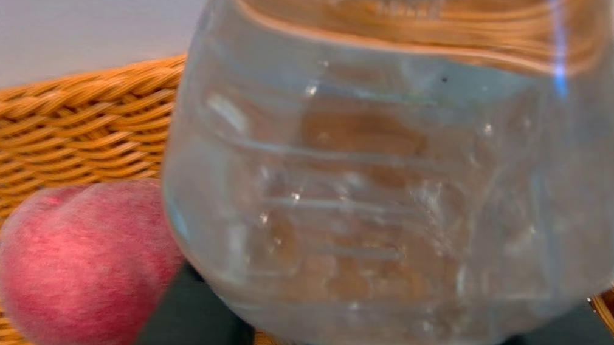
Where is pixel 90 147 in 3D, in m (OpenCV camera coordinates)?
(-0.087, -0.010, 0.163)

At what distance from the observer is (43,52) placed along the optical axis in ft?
0.483

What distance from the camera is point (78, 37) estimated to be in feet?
0.472

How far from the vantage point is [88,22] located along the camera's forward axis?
0.139m

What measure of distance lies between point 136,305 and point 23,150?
0.088m

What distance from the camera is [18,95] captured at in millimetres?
149

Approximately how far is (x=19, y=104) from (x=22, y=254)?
5.9 centimetres

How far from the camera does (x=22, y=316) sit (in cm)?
12.0

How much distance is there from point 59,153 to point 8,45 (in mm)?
43

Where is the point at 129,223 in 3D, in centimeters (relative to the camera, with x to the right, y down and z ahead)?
(-5.7, 1.7, 12.9)

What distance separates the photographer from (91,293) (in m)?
0.119

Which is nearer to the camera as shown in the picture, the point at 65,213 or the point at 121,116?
the point at 65,213

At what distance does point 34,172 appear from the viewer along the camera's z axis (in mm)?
171

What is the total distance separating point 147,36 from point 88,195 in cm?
6.0

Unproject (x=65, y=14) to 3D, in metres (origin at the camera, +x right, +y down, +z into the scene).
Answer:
(-0.082, -0.053, 0.137)

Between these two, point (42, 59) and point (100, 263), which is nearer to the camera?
point (100, 263)

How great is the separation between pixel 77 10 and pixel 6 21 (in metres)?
0.024

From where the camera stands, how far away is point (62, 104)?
0.485ft

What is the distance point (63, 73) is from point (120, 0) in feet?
0.136

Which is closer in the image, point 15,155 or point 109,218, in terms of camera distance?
point 109,218

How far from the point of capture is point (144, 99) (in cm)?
15.0
